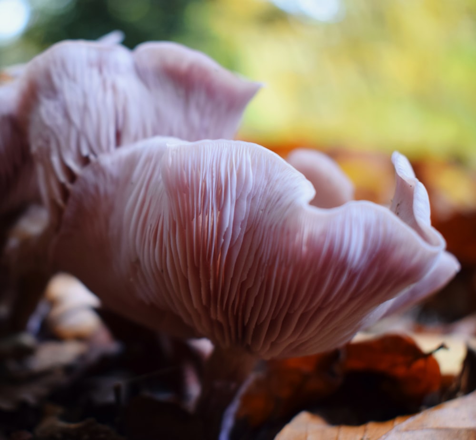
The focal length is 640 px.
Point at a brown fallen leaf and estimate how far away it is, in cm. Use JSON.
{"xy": [396, 366], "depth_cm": 15.8}
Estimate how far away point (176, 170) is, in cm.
11.7
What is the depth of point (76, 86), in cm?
14.7
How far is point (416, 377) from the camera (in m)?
0.155
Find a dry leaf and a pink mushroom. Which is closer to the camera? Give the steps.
Dry leaf: at (289, 386), depth ≈ 15.7 cm
Pink mushroom: at (243, 249), depth ≈ 12.3 cm
Depths: 12.3 < 15.7
Closer: pink mushroom
